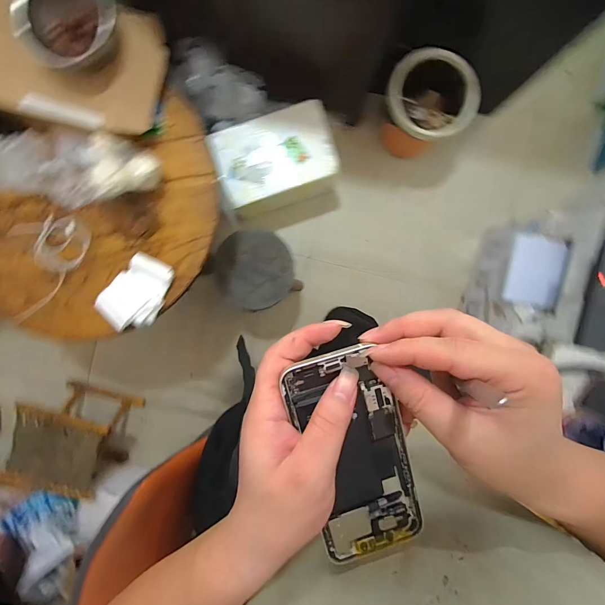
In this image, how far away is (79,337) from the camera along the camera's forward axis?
2.910 ft

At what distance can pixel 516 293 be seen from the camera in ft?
3.536

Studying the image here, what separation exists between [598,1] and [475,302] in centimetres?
87.4

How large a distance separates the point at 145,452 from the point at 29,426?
17.54 inches

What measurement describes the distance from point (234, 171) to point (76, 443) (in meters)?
1.109

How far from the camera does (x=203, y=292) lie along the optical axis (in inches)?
51.53

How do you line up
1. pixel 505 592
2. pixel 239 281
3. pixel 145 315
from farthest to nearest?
pixel 239 281, pixel 145 315, pixel 505 592

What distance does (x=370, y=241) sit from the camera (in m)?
1.428

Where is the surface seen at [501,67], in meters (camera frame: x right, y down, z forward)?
(0.599, -0.707, 0.975)

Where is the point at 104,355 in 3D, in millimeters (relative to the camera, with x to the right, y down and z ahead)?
(-825, 222, 1351)

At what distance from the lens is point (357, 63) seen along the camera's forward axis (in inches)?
44.79

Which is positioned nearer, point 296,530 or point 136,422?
point 296,530

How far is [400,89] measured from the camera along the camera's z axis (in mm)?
1051

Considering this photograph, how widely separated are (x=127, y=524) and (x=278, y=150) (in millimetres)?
1102

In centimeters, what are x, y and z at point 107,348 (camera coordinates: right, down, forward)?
(-80.8, 19.2, 134.2)

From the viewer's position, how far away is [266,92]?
1174 millimetres

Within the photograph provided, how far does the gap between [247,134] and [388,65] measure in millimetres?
541

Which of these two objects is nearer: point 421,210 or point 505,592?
point 505,592

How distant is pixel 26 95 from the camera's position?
0.768 meters

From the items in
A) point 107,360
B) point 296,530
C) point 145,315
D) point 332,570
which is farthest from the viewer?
point 107,360

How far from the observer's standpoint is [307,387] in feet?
0.686

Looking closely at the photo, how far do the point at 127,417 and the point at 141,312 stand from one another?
2.650ft

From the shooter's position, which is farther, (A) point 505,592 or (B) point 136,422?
(B) point 136,422
